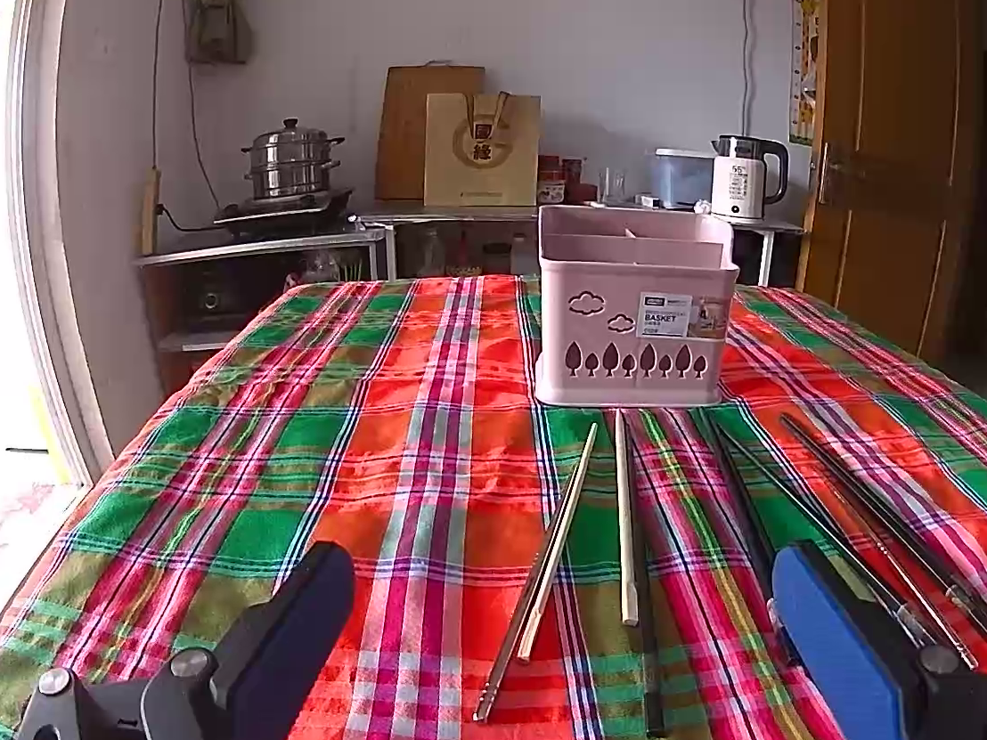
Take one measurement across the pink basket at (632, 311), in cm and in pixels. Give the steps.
Real size ≈ 13.9 cm
Edges: (541, 305), (728, 309)
Apparent size = √((728 - 541)² + (309 - 305)²) = 187 px
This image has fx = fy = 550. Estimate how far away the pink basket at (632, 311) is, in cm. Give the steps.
Depth = focal length · real size / apparent size = 550 · 13.9 / 187 = 40.9 cm
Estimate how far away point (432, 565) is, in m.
0.252
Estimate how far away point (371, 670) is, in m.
0.191
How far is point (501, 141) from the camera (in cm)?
137.3
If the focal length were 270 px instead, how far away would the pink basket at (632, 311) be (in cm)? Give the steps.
Depth = focal length · real size / apparent size = 270 · 13.9 / 187 = 20.1 cm
